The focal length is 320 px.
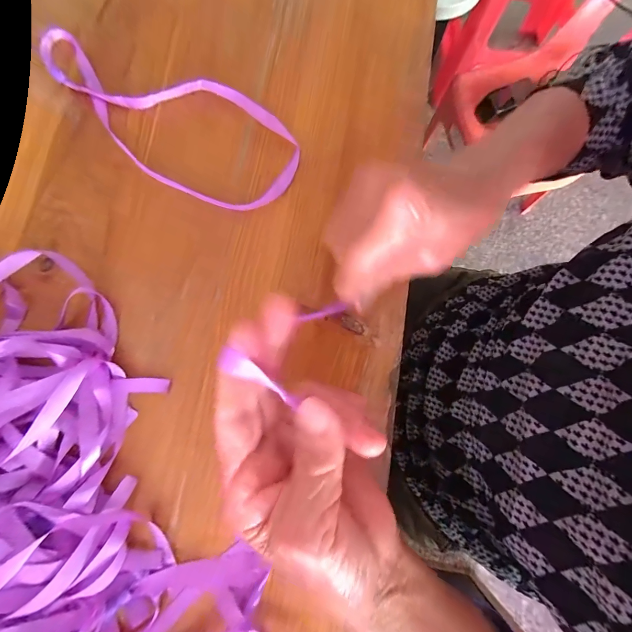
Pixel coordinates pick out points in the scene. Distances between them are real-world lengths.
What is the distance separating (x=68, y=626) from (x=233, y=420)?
176 mm

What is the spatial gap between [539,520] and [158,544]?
23.9cm

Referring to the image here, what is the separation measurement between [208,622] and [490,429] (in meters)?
0.227

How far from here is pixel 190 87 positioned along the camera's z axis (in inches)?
10.36

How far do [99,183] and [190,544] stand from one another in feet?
0.896

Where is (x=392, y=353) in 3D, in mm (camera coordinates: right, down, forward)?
(58, 29, 239)

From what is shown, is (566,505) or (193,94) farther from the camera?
(193,94)

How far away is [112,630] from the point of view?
192 mm

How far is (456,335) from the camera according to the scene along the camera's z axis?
301 mm

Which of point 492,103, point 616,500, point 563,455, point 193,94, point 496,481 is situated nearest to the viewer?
point 616,500

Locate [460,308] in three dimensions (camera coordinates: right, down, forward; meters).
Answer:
(0.148, -0.008, 0.324)

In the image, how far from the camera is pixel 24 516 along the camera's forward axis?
0.592 feet

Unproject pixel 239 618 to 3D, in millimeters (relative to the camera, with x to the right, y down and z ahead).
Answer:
(-46, 182, 191)

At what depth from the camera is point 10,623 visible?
0.172 m

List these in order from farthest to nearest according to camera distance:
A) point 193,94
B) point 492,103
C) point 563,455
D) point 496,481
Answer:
1. point 492,103
2. point 193,94
3. point 496,481
4. point 563,455

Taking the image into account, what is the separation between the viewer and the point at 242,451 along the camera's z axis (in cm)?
14.1

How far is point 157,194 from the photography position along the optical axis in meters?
0.249

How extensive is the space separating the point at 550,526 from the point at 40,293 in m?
0.374

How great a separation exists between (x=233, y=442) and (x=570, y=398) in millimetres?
200

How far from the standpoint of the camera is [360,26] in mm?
294

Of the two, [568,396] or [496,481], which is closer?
[568,396]

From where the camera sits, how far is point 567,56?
2.478 feet
